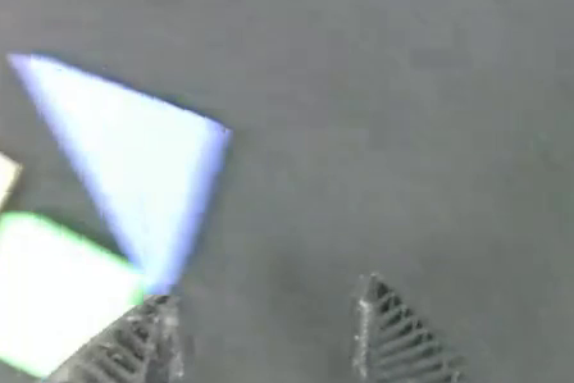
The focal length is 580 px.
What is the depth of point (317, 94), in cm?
15.7
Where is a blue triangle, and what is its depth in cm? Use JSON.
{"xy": [133, 156], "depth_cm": 15.1}
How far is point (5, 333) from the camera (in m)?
0.15
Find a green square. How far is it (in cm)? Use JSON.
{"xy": [39, 292], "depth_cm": 14.7}
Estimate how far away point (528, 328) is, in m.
0.18
